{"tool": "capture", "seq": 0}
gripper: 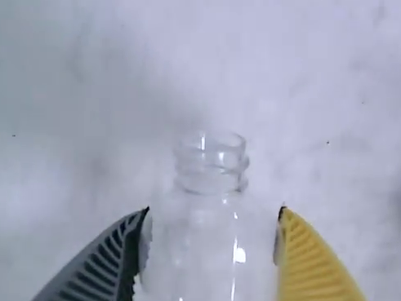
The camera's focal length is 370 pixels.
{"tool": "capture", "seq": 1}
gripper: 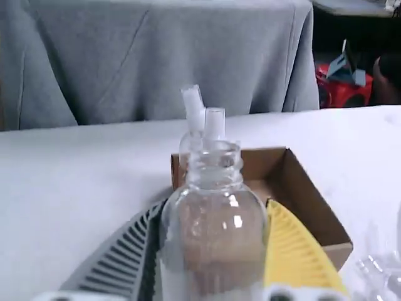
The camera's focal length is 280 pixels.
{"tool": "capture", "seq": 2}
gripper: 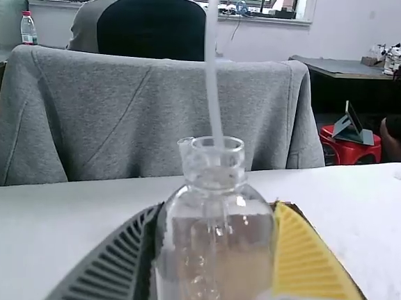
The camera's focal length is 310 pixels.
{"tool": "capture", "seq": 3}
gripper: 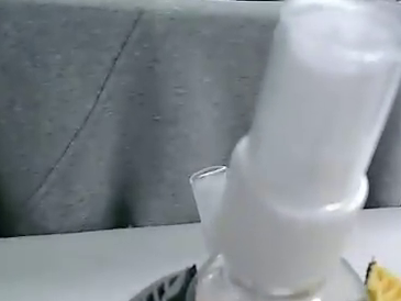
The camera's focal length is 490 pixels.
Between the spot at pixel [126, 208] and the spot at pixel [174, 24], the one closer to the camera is the spot at pixel [174, 24].
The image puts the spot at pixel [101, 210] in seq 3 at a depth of 45.2 cm.
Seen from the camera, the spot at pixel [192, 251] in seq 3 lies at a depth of 42.3 cm.
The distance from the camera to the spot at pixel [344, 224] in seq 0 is 16.2 cm.
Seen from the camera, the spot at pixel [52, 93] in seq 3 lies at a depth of 39.9 cm.
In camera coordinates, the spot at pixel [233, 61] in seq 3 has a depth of 39.8 cm.
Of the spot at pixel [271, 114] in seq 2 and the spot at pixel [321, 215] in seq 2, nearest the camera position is the spot at pixel [321, 215] in seq 2.
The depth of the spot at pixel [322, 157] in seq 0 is 16.0 cm.
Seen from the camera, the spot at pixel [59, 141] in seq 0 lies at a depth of 15.6 cm.
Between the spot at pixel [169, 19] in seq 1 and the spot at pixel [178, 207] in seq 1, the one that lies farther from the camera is the spot at pixel [169, 19] in seq 1.
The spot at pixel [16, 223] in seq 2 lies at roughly 41.7 cm from the camera.
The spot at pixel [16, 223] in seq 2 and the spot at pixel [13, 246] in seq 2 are 4.8 cm apart.
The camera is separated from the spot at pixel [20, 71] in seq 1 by 42.8 cm.
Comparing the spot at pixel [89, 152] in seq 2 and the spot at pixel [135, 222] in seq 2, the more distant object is the spot at pixel [89, 152] in seq 2.
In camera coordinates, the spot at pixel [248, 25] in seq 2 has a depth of 219.0 cm.
